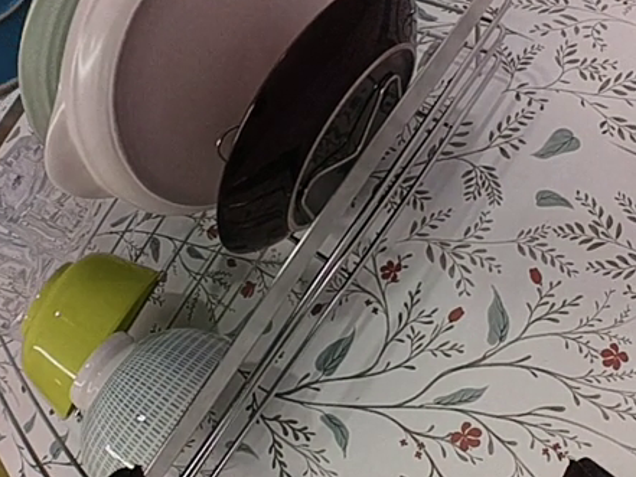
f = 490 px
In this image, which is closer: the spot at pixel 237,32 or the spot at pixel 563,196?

The spot at pixel 237,32.

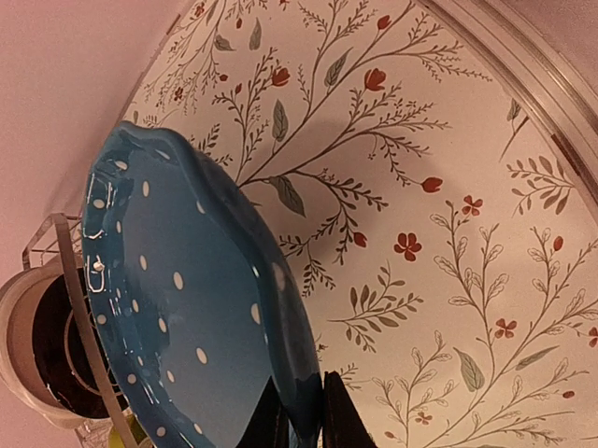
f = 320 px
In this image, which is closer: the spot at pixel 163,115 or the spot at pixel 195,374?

The spot at pixel 195,374.

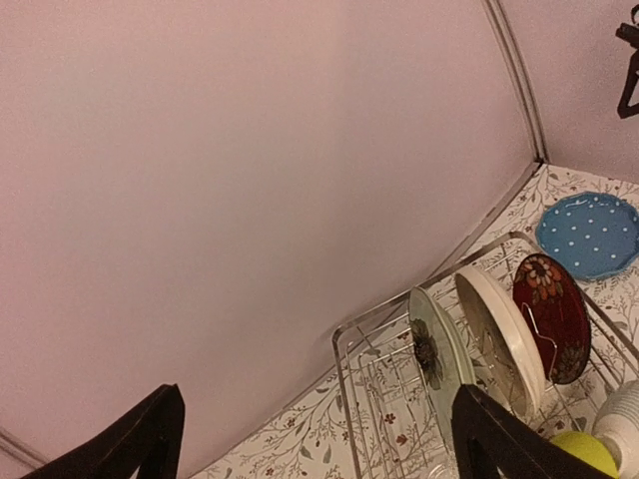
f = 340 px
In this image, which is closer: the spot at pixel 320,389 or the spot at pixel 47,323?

The spot at pixel 47,323.

